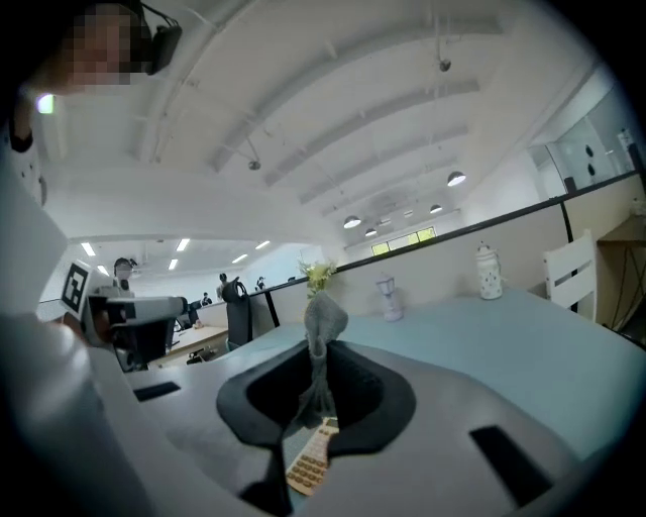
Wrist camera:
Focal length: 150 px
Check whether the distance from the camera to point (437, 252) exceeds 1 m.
No

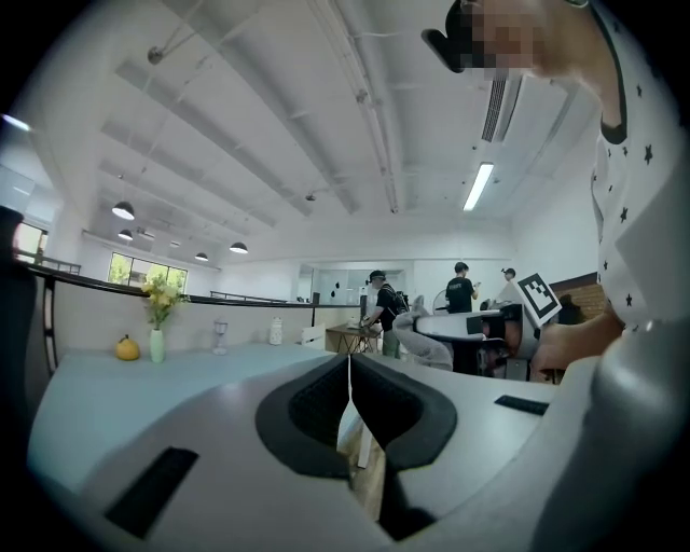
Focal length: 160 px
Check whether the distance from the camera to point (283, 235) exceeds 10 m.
No

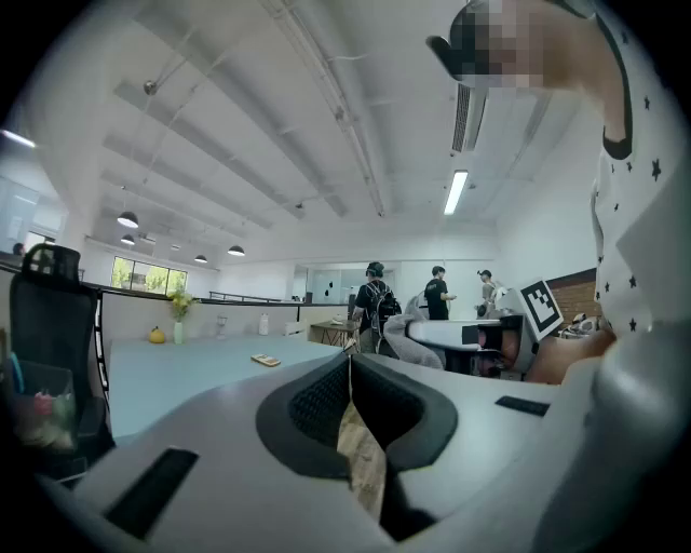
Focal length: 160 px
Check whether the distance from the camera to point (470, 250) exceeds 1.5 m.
Yes

